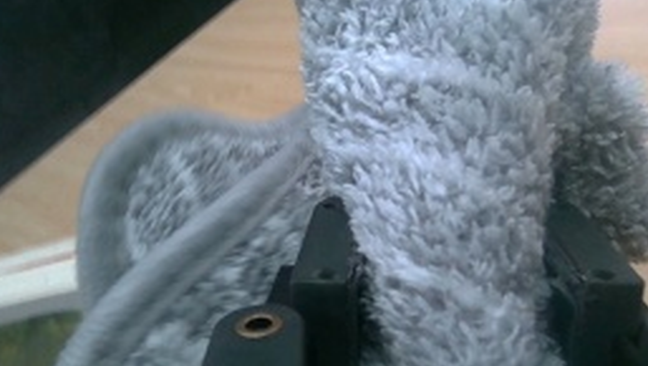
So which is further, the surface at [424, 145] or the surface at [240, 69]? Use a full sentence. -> In terms of distance to the camera, between the surface at [424, 145] and the surface at [240, 69] the larger belongs to the surface at [240, 69].
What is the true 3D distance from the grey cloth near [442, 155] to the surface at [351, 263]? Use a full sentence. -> Between the grey cloth near [442, 155] and the surface at [351, 263], the distance is 2.1 centimetres.
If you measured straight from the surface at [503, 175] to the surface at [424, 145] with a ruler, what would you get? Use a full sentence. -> The segment joining the surface at [503, 175] and the surface at [424, 145] has a length of 1.2 centimetres.
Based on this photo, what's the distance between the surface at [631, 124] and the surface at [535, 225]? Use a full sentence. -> distance from the surface at [631, 124] to the surface at [535, 225] is roughly 2.6 centimetres
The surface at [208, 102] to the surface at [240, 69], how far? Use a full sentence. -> The distance separating the surface at [208, 102] and the surface at [240, 69] is roughly 4.4 centimetres.
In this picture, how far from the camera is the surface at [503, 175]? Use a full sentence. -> The camera is separated from the surface at [503, 175] by 7.7 centimetres.
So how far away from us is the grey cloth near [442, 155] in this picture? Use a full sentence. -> The estimated depth of the grey cloth near [442, 155] from the camera is 7.9 centimetres.
